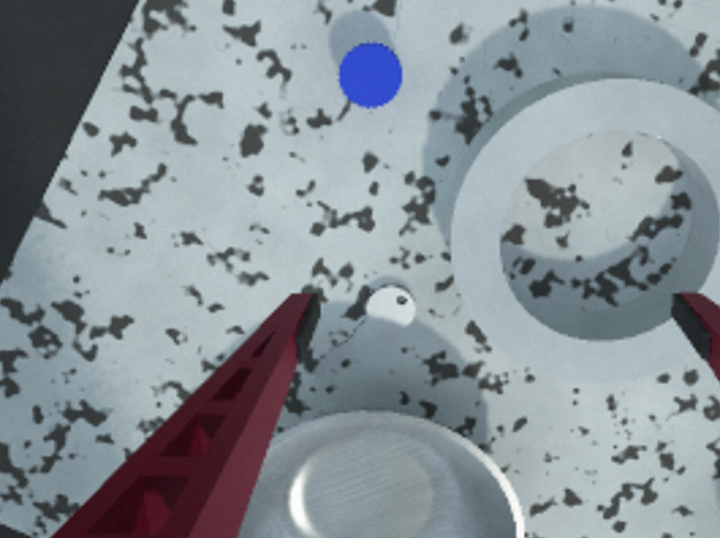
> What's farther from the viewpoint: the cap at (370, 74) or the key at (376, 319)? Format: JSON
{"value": "key"}
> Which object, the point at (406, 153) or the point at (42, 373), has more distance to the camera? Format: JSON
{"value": "point at (42, 373)"}
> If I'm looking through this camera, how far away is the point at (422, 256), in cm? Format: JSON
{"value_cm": 25.4}
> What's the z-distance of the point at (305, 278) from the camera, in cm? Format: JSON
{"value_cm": 26.0}
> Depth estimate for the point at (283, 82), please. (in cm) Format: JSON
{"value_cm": 23.3}
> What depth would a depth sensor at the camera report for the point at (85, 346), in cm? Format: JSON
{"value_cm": 27.7}
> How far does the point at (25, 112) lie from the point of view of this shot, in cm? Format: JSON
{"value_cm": 24.6}
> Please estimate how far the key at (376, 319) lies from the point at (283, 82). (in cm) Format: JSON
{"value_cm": 9.4}
